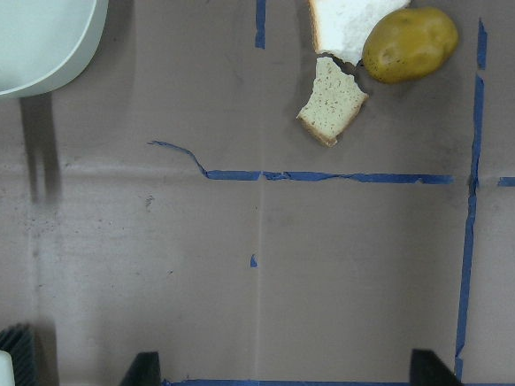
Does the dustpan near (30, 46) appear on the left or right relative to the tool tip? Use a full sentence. With the gripper as reference, the dustpan near (30, 46) sits to the left.
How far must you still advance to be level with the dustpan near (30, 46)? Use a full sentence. The dustpan near (30, 46) lies ahead of the gripper tips, along the gripper axis, by 29.4 cm.
